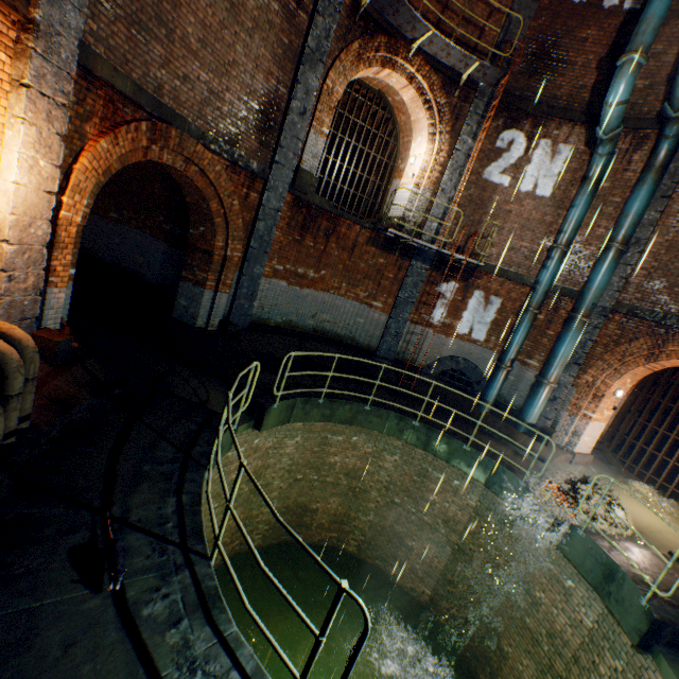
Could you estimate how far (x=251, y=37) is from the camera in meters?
7.40

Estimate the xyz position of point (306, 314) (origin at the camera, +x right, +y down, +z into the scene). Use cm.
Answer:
(-113, -84, 1148)

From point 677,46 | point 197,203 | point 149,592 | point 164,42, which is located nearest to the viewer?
point 149,592

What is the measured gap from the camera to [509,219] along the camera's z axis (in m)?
11.2

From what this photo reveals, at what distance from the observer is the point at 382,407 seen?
30.8 feet

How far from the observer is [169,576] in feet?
10.7

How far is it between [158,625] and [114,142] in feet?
21.8

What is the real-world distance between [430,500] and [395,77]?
496 inches

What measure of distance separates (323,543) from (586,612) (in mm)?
6787

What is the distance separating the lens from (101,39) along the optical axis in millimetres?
4961

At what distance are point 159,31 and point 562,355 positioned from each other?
12.2 metres

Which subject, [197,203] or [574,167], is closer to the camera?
[197,203]

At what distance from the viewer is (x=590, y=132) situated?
10.3m

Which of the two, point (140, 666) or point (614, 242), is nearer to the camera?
point (140, 666)

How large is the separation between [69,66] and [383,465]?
1040 cm

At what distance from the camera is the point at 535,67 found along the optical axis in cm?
1042

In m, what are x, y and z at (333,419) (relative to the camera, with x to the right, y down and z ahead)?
(-0.16, 2.14, 9.05)

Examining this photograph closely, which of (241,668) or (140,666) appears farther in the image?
(241,668)

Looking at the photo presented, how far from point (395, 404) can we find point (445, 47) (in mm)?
10085

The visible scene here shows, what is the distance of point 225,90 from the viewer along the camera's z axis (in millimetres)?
7375

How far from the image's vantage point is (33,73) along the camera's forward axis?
4.05 meters

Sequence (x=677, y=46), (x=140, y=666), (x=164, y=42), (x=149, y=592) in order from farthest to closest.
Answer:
1. (x=677, y=46)
2. (x=164, y=42)
3. (x=149, y=592)
4. (x=140, y=666)

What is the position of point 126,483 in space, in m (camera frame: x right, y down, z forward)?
(-2.58, 1.75, 4.12)
